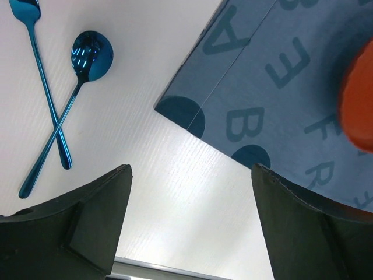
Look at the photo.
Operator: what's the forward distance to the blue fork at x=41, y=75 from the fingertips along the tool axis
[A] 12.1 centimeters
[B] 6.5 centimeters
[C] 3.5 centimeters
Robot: A
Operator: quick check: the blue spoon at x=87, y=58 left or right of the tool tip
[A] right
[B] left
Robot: B
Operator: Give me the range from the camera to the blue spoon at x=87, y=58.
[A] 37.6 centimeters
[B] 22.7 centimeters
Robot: B
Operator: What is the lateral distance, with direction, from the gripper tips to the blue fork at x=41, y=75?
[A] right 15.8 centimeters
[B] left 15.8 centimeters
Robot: B
